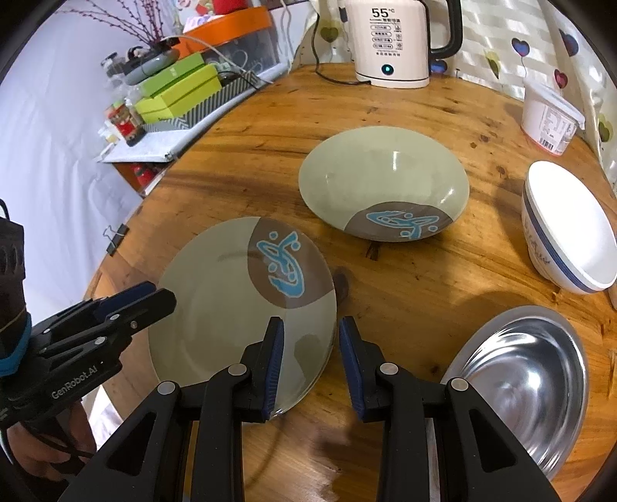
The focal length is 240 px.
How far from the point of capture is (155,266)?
0.218m

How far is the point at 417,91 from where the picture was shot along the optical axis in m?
0.294

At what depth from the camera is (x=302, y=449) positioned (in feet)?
0.379

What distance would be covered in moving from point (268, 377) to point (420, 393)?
5.2 cm

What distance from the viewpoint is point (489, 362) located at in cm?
10.5

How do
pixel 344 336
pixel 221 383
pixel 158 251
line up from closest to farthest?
pixel 221 383, pixel 344 336, pixel 158 251

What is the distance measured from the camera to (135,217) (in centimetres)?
28.0

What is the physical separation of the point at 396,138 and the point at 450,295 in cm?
16.4

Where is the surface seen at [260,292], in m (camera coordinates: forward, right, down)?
(0.147, -0.030, 0.019)

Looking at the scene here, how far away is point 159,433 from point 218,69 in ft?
2.168

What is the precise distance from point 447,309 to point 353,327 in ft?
0.260

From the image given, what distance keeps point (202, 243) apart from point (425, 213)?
17.0cm

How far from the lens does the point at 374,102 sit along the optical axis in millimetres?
284

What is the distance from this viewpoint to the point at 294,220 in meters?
0.201

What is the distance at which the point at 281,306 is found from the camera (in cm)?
13.8

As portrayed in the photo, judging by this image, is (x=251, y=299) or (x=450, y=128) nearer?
(x=251, y=299)

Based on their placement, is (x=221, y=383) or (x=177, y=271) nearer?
(x=221, y=383)

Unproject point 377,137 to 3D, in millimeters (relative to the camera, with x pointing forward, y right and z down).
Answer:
(213, 72, -128)

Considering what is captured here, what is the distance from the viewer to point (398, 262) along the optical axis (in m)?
0.163

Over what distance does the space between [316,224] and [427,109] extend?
0.258 m

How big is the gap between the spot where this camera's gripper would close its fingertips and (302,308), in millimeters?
11

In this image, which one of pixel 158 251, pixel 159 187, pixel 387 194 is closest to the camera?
pixel 387 194

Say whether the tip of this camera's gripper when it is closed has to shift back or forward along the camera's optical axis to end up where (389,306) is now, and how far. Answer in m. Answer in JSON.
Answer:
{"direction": "forward", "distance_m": 0.020}

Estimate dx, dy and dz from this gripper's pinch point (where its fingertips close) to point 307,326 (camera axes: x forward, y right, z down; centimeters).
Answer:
(-0.5, -0.1, -0.2)

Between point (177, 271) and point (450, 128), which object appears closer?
point (177, 271)

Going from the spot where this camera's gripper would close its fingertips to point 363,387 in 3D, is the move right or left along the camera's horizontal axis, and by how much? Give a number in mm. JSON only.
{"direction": "right", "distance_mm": 18}

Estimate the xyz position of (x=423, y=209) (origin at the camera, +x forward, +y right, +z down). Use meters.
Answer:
(0.164, 0.089, -0.041)
